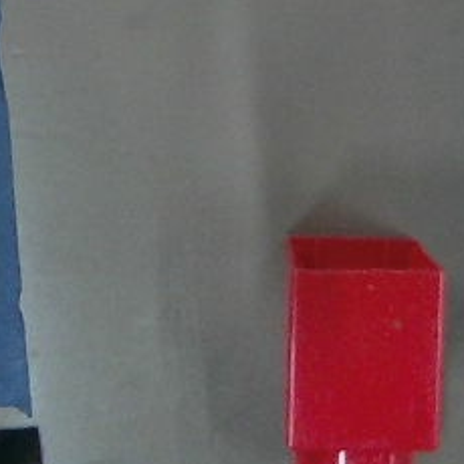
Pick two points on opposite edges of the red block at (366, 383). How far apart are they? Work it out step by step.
Real size: about 3.0 cm
Opposite edges: (286, 381), (439, 386)
Apparent size = sqrt((439 - 286)^2 + (386 - 381)^2) = 153 px
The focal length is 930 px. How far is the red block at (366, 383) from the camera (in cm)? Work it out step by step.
Distance from the camera = focal length * real size / apparent size = 930 * 3.0 / 153 = 18.2 cm
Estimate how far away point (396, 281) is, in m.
0.184
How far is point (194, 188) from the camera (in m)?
0.215
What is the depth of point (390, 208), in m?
0.216
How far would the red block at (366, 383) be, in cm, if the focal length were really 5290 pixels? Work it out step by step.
Distance from the camera = focal length * real size / apparent size = 5290 * 3.0 / 153 = 103.7 cm
